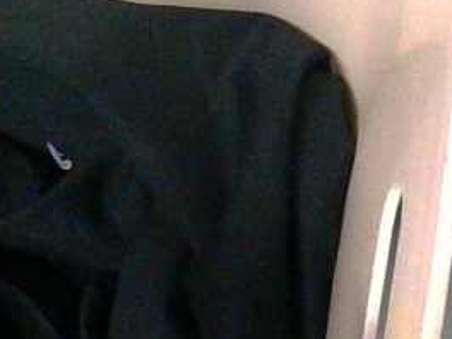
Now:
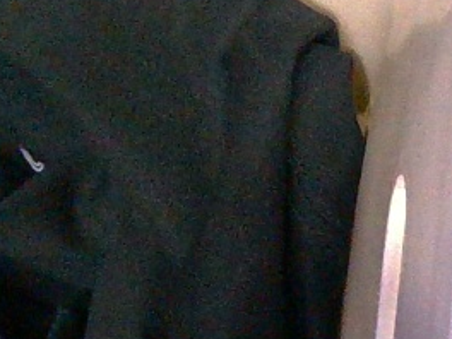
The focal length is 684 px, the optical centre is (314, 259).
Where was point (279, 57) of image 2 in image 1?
moved
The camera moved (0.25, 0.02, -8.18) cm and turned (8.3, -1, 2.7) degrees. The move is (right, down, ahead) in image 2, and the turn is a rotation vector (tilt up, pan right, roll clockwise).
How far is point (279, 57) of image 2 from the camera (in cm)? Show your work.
Match in image 1: it moved, so can't triangulate
Depth ≈ 20.4 cm
